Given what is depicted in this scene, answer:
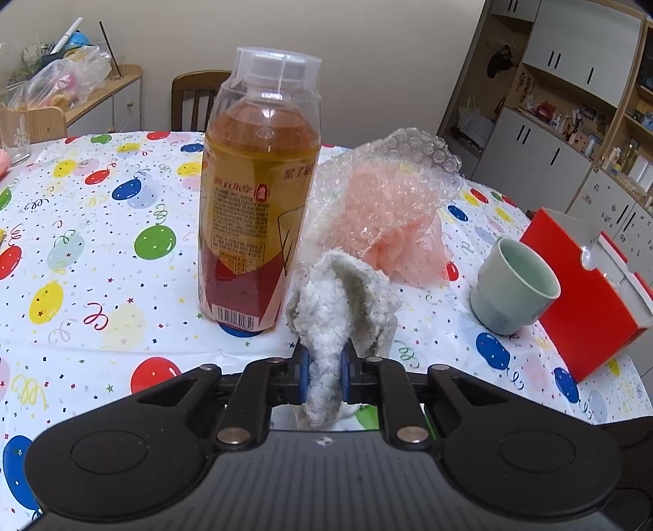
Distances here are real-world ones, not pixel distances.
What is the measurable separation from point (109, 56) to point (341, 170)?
772 millimetres

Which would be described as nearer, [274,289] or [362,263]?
[362,263]

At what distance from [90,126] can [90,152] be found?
0.25 m

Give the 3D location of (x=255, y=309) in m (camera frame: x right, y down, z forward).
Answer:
(-0.045, 0.024, 0.195)

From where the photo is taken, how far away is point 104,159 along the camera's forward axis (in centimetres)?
33.8

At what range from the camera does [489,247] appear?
1.332 feet

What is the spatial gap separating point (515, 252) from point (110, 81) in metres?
1.05

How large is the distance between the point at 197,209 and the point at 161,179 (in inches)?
3.41

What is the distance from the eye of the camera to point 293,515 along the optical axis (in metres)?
0.04

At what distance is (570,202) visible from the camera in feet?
4.87

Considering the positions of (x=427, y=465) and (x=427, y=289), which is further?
(x=427, y=289)

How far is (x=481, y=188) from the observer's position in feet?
1.96

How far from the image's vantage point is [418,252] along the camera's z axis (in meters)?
0.28

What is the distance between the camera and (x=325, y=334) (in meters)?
0.12

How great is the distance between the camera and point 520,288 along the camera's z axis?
22.9cm

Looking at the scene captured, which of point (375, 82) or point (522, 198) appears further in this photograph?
point (522, 198)

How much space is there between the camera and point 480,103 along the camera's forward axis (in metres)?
2.34

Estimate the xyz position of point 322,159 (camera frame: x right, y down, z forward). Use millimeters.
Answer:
(-2, -180, 466)

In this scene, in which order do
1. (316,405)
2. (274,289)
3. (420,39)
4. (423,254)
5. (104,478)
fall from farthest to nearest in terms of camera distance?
1. (420,39)
2. (423,254)
3. (274,289)
4. (316,405)
5. (104,478)

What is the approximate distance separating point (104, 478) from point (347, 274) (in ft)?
0.39

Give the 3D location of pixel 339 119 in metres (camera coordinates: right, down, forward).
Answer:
(0.061, -0.601, 1.096)

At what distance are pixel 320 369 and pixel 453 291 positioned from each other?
23.2cm

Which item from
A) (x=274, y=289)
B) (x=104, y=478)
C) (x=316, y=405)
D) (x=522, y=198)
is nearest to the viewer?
(x=104, y=478)
